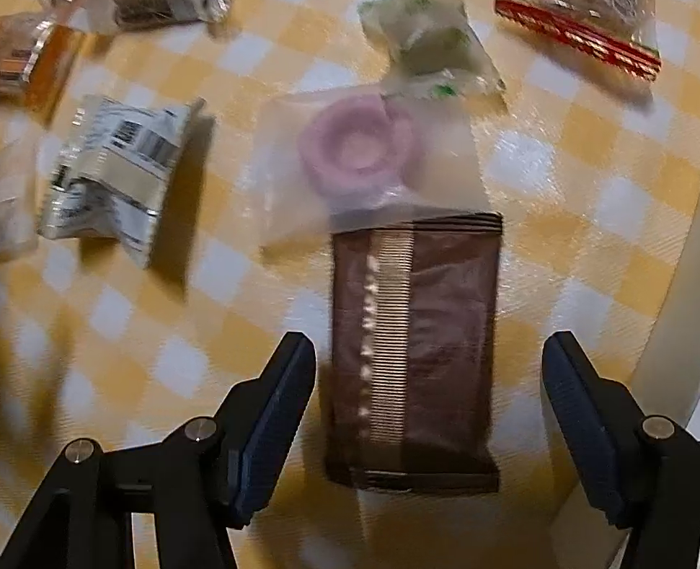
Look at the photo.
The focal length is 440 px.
nearest to cam (the point at [466, 314]|the point at [269, 85]): the point at [466, 314]
d_depth(the point at [230, 360], the point at [683, 442]): 8.9 cm
the point at [397, 338] distance to camera: 12.8 cm
Euclidean distance the point at [587, 55] to the point at [397, 338]: 11.9 cm
the point at [561, 245] distance from viewpoint: 12.6 cm
